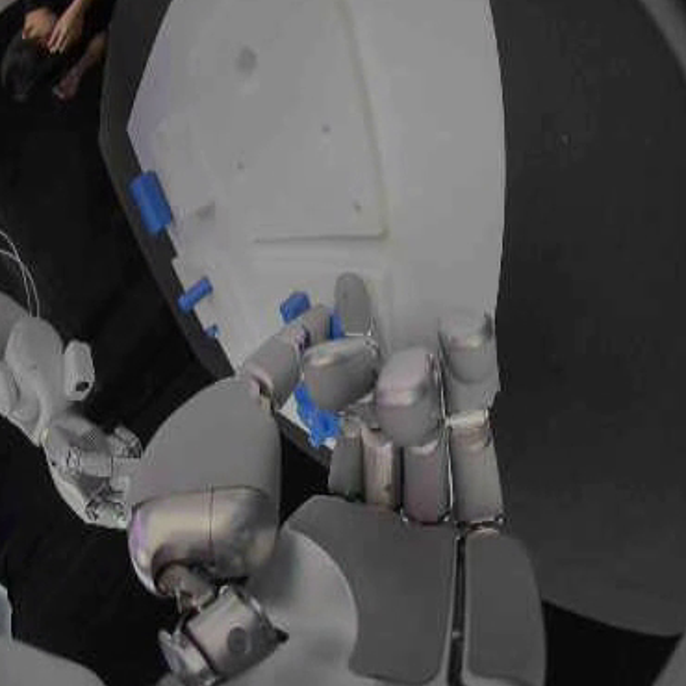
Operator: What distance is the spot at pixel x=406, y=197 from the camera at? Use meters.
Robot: Maybe 0.100 meters.
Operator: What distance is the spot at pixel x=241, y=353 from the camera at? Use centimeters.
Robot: 30.7 centimeters.
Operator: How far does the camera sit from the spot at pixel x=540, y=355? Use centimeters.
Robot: Roughly 9.7 centimeters from the viewpoint.
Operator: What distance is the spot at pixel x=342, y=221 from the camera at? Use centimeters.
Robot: 11.3 centimeters from the camera.
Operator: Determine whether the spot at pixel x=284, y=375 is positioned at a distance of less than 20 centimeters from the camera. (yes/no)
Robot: Yes.
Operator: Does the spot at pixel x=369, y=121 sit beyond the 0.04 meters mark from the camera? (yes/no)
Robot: Yes.
